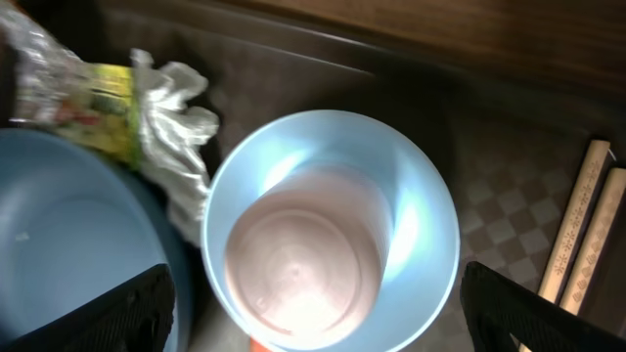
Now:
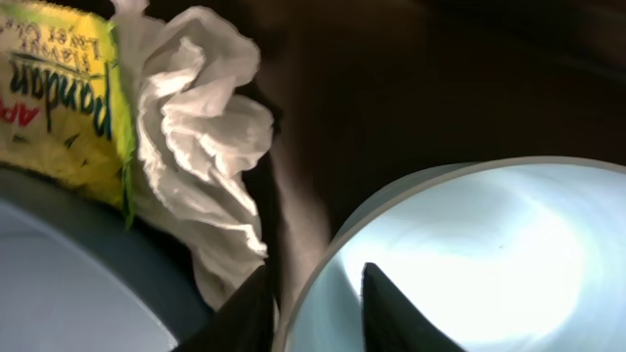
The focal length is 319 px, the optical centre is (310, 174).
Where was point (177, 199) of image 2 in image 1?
[159, 157]
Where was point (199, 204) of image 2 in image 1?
[171, 161]
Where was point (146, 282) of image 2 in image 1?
[137, 193]
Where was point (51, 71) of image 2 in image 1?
[107, 96]
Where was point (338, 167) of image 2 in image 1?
hidden
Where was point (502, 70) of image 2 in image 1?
[346, 85]
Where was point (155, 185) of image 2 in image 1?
[147, 148]
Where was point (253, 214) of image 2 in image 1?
[203, 170]
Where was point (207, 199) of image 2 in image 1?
[177, 160]
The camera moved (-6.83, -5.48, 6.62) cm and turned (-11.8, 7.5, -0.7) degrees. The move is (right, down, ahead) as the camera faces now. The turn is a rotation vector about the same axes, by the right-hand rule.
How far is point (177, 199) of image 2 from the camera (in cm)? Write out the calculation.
Same point in image 1: (159, 157)
Lens distortion: small
Without the rotation = (159, 157) rotated by (11.8, -7.5, 0.7) degrees = (98, 83)
Shift in y = 83 - 199 = -116 px
Pixels from centre = 83 - 174 = -91 px
Depth = (focal length * move down - pixels from centre * move ahead) / shift = (319 * (-5.48) - (-91) * 6.62) / (-116) = (-1748.12 - (-602.42)) / (-116) = -1145.7 / (-116) = 9.9 cm
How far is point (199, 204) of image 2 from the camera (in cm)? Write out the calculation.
Same point in image 1: (171, 161)
Lens distortion: small
Without the rotation = (171, 161) rotated by (11.8, -7.5, 0.7) degrees = (113, 88)
Shift in y = 88 - 204 = -116 px
Pixels from centre = 88 - 174 = -86 px
Depth = (focal length * move down - pixels from centre * move ahead) / shift = (319 * (-5.48) - (-86) * 6.62) / (-116) = (-1748.12 - (-569.32)) / (-116) = -1178.8 / (-116) = 10.2 cm
